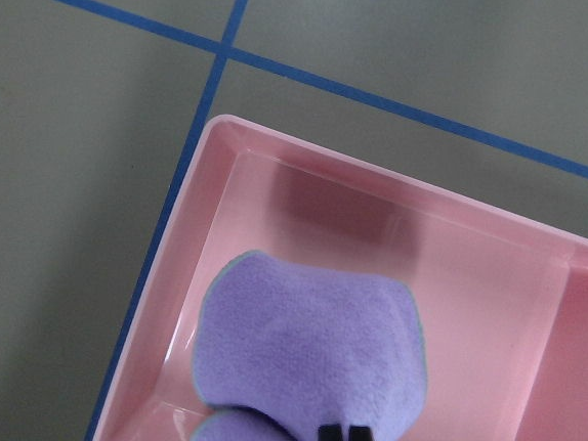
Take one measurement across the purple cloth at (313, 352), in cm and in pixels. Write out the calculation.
Actual span ≈ 10.6 cm
Endpoints: (198, 330), (425, 375)
Apparent span = sqrt((425 - 198)^2 + (375 - 330)^2) = 231 px
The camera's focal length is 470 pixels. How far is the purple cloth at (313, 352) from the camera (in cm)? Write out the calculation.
Distance = focal length * actual span / apparent span = 470 * 10.6 / 231 = 21.6 cm
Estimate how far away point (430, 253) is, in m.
0.398
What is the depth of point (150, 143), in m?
0.397
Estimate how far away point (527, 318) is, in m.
0.399
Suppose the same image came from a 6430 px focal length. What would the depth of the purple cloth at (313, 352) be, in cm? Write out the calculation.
Distance = focal length * actual span / apparent span = 6430 * 10.6 / 231 = 295.1 cm
